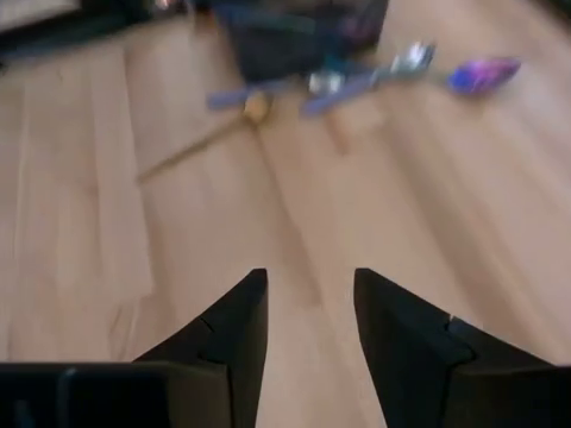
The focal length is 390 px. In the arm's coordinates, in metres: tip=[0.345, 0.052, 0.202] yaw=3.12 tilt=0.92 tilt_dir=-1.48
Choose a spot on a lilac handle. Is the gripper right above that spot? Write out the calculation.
Lilac handle: at (358, 85)
Where the gripper would land: (336, 388)
Gap right in the picture ≈ 0.047 m
Gap up in the picture ≈ 0.319 m
Picture right, in the arm's axes = (cos(yaw), sin(yaw)) = (cos(3.12), sin(3.12)) = (-1.000, 0.022)
Picture up, in the arm's axes = (-sin(yaw), cos(yaw)) = (-0.022, -1.000)
Move = gap right * picture right + gap up * picture up = 0.047 * (-1.000, 0.022) + 0.319 * (-0.022, -1.000) = (-0.054, -0.318) m
New position = tip + move = (0.345, 0.052) + (-0.054, -0.318) = (0.291, -0.266) m
Distance to move = sqrt((-0.054)^2 + (-0.318)^2) = 0.323 m
Lined up (within 0.02 m)? 0.323 >= 0.02, so no
